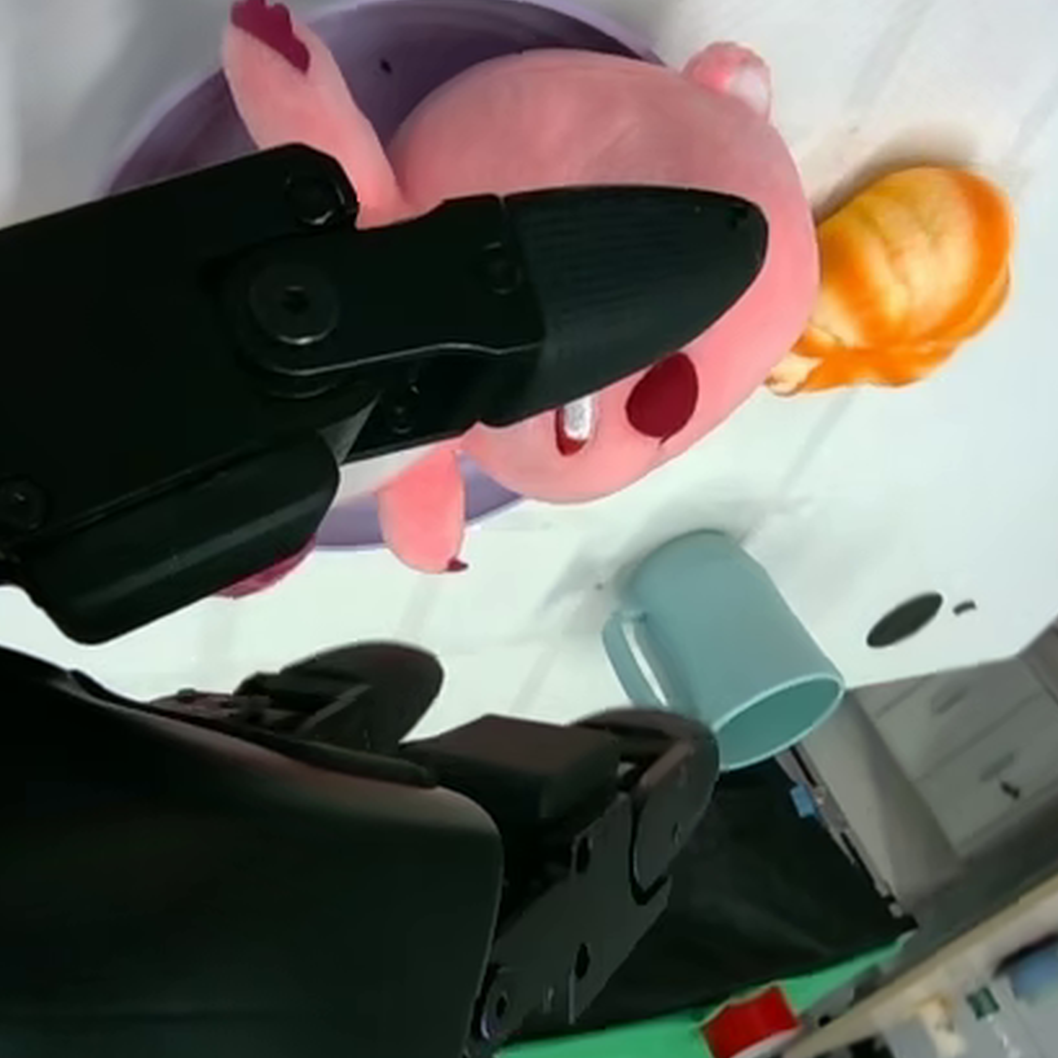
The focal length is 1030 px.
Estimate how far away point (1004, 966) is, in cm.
206.1
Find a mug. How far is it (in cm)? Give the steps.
Position in the image: (733, 658)
Edges: (644, 560), (780, 749)
Size in pixels = sqrt((780 - 644)^2 + (749 - 560)^2) = 233 px
Real size ≈ 11.3 cm
Depth = focal length * real size / size in pixels = 1030 * 11.3 / 233 = 50.0 cm
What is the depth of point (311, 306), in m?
0.08
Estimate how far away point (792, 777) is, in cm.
113.2
